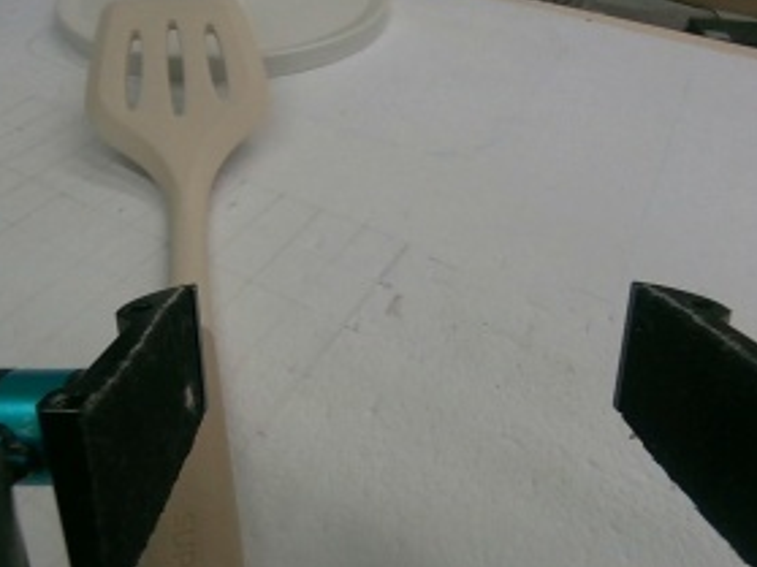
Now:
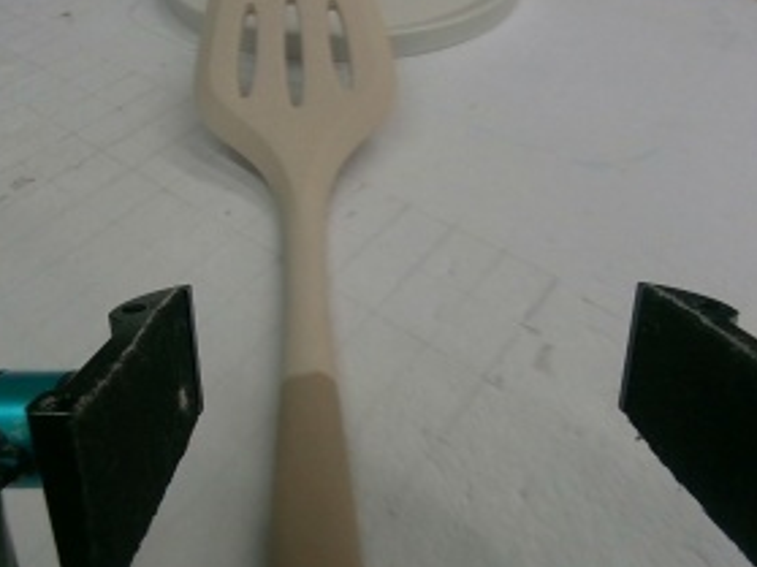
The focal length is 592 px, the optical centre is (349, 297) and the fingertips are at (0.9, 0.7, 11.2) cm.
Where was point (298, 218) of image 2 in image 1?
[183, 210]
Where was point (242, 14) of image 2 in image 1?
[128, 40]
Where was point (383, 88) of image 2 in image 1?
[258, 98]
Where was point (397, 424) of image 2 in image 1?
[268, 365]
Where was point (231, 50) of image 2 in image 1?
[119, 69]
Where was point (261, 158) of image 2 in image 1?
[149, 161]
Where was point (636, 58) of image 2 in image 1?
[484, 69]
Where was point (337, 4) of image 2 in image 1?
[214, 28]
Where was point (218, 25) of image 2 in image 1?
[106, 49]
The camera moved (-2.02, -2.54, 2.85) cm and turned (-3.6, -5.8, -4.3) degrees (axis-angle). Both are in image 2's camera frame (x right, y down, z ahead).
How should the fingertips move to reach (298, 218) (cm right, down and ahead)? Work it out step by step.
In image 1: (183, 210)
Lens distortion: small
Without the rotation = (183, 210) rotated by (3.6, 5.8, 4.3) degrees = (253, 164)
Parallax in y = 164 - 218 = -54 px
Pixels from centre = 164 - 297 = -133 px
Depth = (focal length × move down - pixels from centre × move ahead) / parallax = (592 × (-2.54) - (-133) × 2.85) / (-54) = (-1503.68 - (-379.05)) / (-54) = -1124.63 / (-54) = 20.8 cm
Right of the camera = (x - centre x) × depth / focal length = (298 - 349) × 20.8 / 592 = -1.8 cm
Down from the camera = (y - centre y) × depth / focal length = (218 - 297) × 20.8 / 592 = -2.8 cm
Offset = (right, down, depth) - fingertips = (-1.8, -2.8, 20.8) - (0.9, 0.7, 11.2) = (-2.7, -3.5, 9.6) cm
Would closing now pinch that exact spot? no
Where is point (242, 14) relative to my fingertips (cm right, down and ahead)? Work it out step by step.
In image 1: (128, 40)
Lens distortion: small
Without the rotation = (128, 40) rotated by (3.6, 5.8, 4.3) degrees = (209, -11)
Parallax in x = 209 - 242 = -33 px
Pixels from centre = 209 - 349 = -140 px
Depth = (focal length × move right - pixels from centre × move ahead) / parallax = (592 × (-2.02) - (-140) × 2.85) / (-33) = (-1195.84 - (-399)) / (-33) = -796.84 / (-33) = 24.1 cm
Right of the camera = (x - centre x) × depth / focal length = (242 - 349) × 24.1 / 592 = -4.4 cm
Down from the camera = (y - centre y) × depth / focal length = (14 - 297) × 24.1 / 592 = -11.5 cm
Offset = (right, down, depth) - fingertips = (-4.4, -11.5, 24.1) - (0.9, 0.7, 11.2) = (-5.3, -12.2, 12.9) cm
Would closing now pinch that exact spot? no
